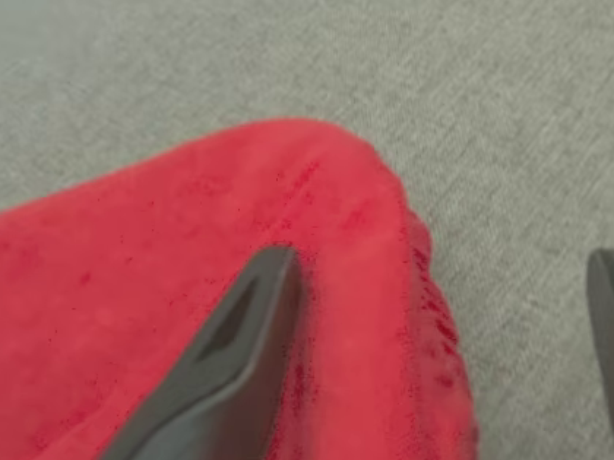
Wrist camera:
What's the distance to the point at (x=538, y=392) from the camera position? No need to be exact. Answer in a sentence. The distance from the camera to the point at (x=538, y=392) is 125 millimetres.
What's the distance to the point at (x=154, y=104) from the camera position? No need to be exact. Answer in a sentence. The distance from the camera to the point at (x=154, y=104) is 212 millimetres.
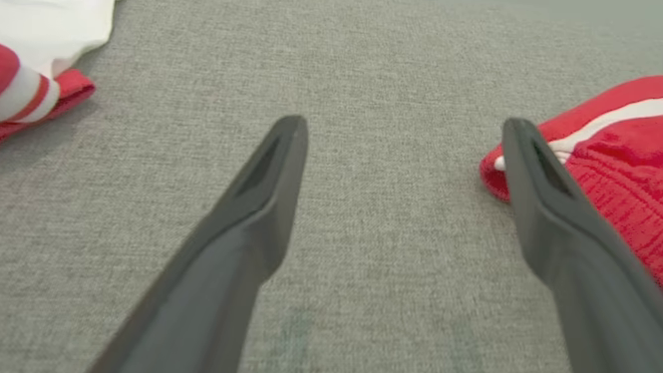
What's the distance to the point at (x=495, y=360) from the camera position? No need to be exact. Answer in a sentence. The distance from the camera to the point at (x=495, y=360) is 147 millimetres.
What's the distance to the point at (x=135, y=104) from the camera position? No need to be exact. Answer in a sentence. The distance from the camera to the point at (x=135, y=104) is 200 millimetres.
